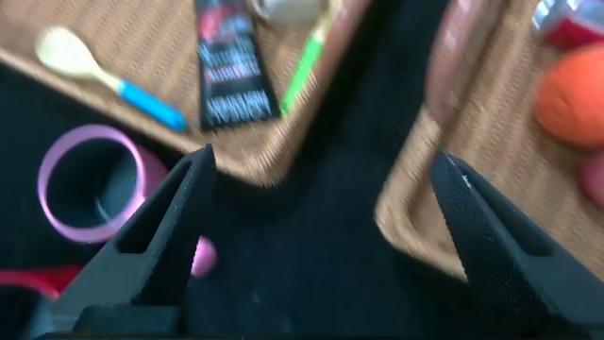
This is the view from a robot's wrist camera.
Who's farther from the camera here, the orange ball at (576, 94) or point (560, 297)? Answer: orange ball at (576, 94)
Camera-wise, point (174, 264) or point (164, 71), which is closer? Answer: point (174, 264)
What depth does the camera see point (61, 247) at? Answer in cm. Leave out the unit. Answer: 29.4
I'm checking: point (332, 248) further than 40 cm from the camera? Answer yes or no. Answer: No.
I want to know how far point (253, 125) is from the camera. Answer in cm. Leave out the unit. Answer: 28.8
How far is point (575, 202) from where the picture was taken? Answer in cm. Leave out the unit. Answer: 25.8
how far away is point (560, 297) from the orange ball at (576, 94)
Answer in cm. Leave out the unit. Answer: 22.7
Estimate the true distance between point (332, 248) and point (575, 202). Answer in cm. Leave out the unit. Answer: 21.0
